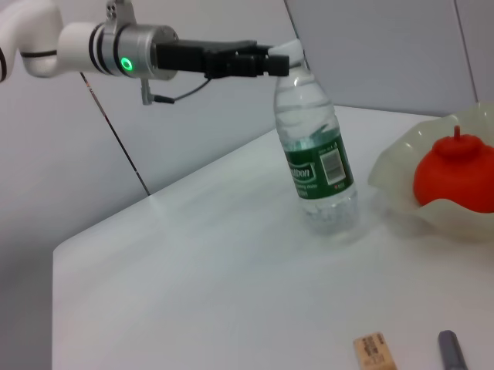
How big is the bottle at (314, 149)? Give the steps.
Real size ≈ 20.0 cm
Endpoints: (283, 45), (339, 231)
Size in the image = sqrt((339 - 283)^2 + (231 - 45)^2) = 194 px
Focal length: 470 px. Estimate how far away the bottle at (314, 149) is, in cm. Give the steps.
Depth = focal length * real size / size in the image = 470 * 20.0 / 194 = 48.5 cm
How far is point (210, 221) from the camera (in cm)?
67.9
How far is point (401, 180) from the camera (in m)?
0.495
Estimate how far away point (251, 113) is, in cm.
94.8
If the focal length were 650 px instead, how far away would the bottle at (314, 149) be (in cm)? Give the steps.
Depth = focal length * real size / size in the image = 650 * 20.0 / 194 = 67.0 cm
